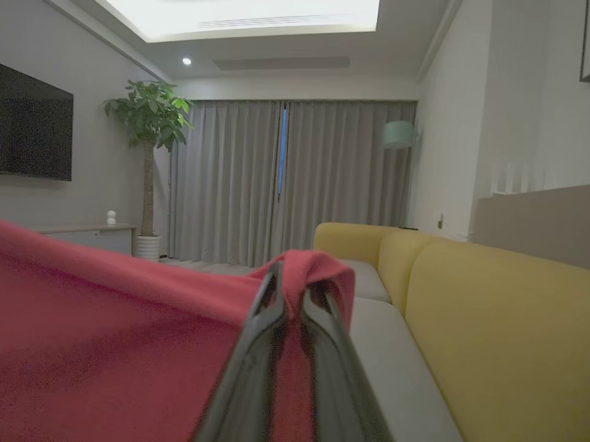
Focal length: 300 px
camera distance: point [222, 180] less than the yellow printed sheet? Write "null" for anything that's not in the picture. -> null
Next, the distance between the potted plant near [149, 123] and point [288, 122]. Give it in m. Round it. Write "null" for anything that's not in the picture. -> 1.5
